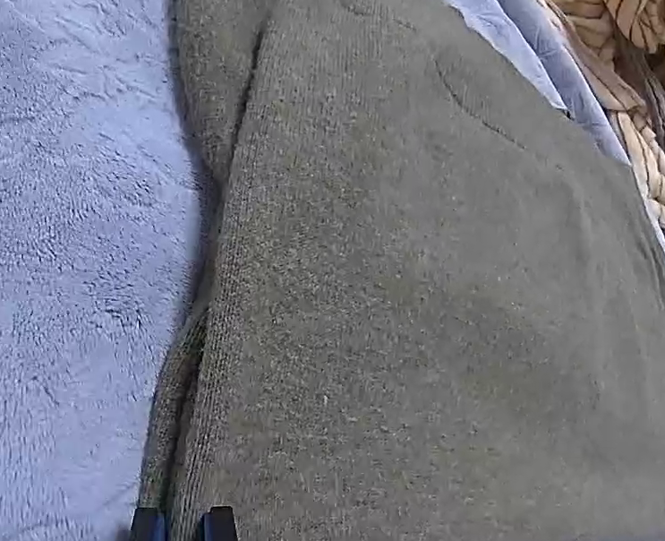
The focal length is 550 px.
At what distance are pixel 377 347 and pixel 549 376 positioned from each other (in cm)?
10.3

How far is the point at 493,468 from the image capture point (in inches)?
7.22

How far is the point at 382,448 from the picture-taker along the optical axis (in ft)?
0.497

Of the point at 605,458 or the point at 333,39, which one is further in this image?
the point at 605,458

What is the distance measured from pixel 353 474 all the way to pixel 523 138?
22.0 centimetres

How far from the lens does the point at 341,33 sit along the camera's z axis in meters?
0.197

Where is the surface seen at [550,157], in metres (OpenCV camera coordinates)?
(0.133, -0.071, 0.309)

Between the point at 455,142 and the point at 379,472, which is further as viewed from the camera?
the point at 455,142

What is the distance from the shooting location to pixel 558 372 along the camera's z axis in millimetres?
227

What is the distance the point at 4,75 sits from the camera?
122 mm

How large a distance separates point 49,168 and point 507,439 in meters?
0.177

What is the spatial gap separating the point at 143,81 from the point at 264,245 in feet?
0.210

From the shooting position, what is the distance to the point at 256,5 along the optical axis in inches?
7.33

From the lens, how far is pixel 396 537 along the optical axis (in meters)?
0.143

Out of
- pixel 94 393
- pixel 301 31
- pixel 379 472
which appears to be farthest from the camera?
pixel 301 31

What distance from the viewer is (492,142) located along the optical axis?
0.256 meters

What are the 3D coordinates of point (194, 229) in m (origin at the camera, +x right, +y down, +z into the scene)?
(-0.037, -0.011, 0.145)

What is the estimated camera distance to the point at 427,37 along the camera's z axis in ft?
0.827

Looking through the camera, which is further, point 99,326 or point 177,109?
point 177,109

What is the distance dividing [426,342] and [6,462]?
129 mm

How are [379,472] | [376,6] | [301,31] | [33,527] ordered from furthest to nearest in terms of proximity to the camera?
[376,6], [301,31], [379,472], [33,527]

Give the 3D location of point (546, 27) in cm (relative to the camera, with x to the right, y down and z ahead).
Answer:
(18.9, -20.7, 40.9)

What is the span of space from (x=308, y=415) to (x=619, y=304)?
0.835 ft
